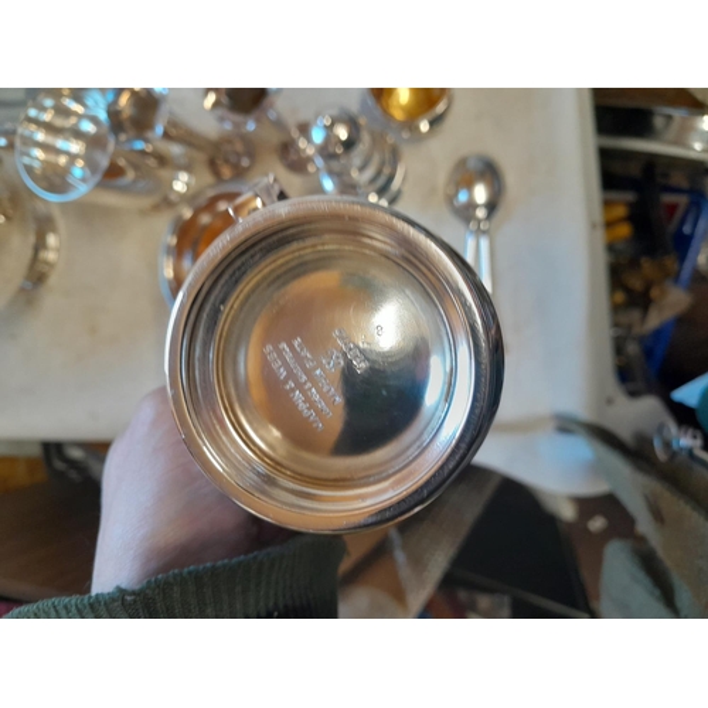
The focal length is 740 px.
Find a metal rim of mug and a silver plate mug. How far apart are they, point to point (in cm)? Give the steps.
Metal rim of mug: at (462, 302), depth: about 18.6 cm
Silver plate mug: at (333, 363), depth: about 19.9 cm
Difference across the image: about 3.6 cm
Depth difference = 19.9 - 18.6 = 1.3 cm
Distance = sqrt(difference across the image^2 + depth difference^2) = sqrt(3.6^2 + 1.3^2) = 3.8 cm
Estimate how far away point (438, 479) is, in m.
0.18
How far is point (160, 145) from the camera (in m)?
0.26
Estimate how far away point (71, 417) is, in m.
0.27
